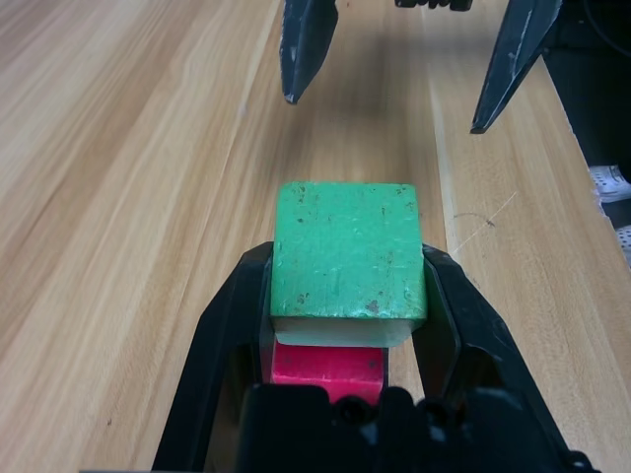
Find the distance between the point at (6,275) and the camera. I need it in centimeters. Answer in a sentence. Looking through the camera, the point at (6,275) is about 20.7 cm away.
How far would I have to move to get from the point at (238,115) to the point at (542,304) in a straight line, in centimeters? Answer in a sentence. Measured in 3D, the distance from the point at (238,115) to the point at (542,304) is 22.8 cm.
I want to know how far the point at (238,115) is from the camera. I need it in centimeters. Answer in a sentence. The z-distance from the camera to the point at (238,115) is 28.3 cm.
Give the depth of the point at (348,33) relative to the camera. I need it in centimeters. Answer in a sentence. Relative to the camera, the point at (348,33) sits at a depth of 34.8 cm.
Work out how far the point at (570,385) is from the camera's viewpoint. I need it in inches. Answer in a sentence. The depth of the point at (570,385) is 6.4 in.
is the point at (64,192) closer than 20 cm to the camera nope
